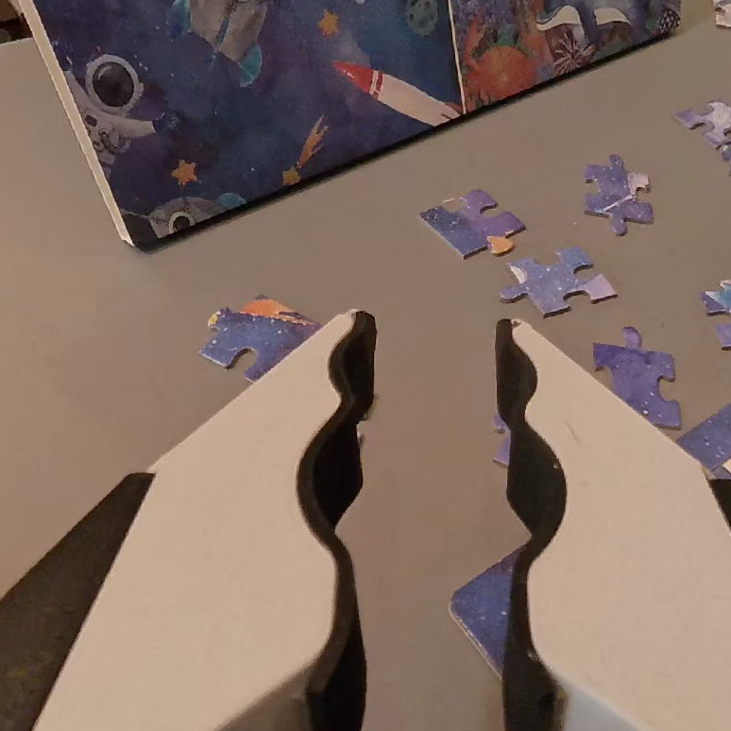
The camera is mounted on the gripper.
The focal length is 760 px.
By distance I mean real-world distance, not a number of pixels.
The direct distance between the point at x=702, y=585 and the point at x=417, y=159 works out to 25.9 cm.
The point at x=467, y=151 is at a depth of 31.8 cm.
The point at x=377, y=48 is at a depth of 29.4 cm.
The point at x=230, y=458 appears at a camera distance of 10.0 cm.
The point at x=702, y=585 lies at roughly 7.6 cm from the camera.
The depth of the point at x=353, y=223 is 28.5 cm.
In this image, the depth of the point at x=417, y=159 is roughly 31.2 cm.
